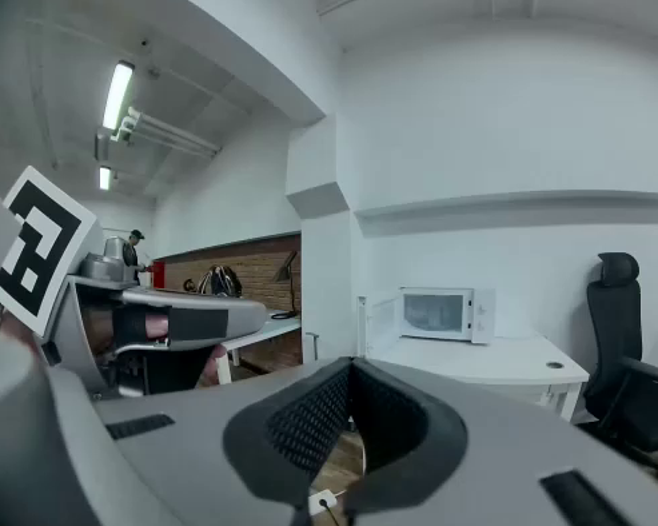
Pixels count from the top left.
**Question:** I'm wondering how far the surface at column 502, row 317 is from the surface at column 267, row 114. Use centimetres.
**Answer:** 288.3

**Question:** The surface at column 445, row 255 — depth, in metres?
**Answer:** 1.062

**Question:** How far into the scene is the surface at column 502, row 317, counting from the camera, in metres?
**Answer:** 0.855

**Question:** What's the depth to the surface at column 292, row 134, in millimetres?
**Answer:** 1363

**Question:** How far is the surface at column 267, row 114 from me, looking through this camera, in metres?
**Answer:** 2.006

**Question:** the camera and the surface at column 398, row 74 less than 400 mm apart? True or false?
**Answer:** false

